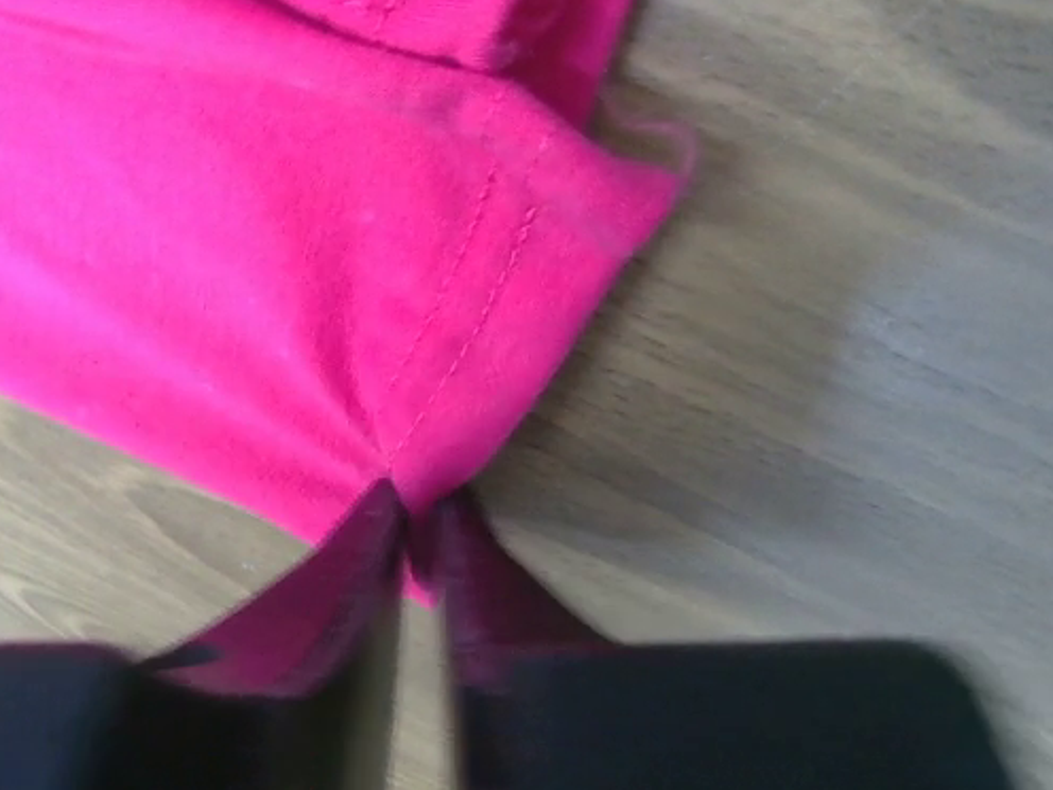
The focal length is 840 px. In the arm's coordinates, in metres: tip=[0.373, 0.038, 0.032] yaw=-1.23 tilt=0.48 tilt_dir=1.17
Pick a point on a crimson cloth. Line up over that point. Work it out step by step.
Crimson cloth: at (206, 156)
Spot straight below the gripper: (428, 481)
Gap right in the picture ~ -0.034 m
Gap up in the picture ~ 0.058 m
Picture right, in the arm's axes = (cos(yaw), sin(yaw)) = (cos(-1.23), sin(-1.23)) = (0.334, -0.942)
Picture up, in the arm's axes = (-sin(yaw), cos(yaw)) = (0.942, 0.334)
Move = gap right * picture right + gap up * picture up = -0.034 * (0.334, -0.942) + 0.058 * (0.942, 0.334) = (0.043, 0.051) m
Target = tip + move = (0.373, 0.038) + (0.043, 0.051) = (0.416, 0.089) m
Distance to move = sqrt(0.043**2 + 0.051**2) = 0.067 m
Lined up before the move (within 0.02 m)? 0.067 >= 0.02, so no
